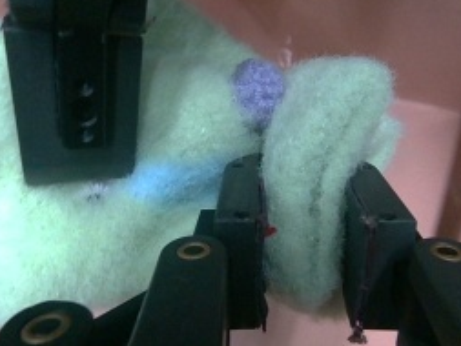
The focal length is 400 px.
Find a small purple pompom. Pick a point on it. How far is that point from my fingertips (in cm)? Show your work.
Where the fingertips would meet: pixel (294, 203), depth: about 11.4 cm
Small purple pompom: pixel (259, 77), depth: about 10.1 cm
Ahead = object depth - fingertip depth = 10.1 - 11.4 = -1.3 cm
Right of the fingertips: about -1.0 cm
Down from the fingertips: about -3.3 cm
Distance = sqrt(ahead^2 + right^2 + down^2) = sqrt((-1.3)^2 + (-1.0)^2 + (-3.3)^2) = 3.7 cm
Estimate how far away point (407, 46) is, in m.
0.136
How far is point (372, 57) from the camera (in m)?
0.150
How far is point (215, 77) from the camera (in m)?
0.102
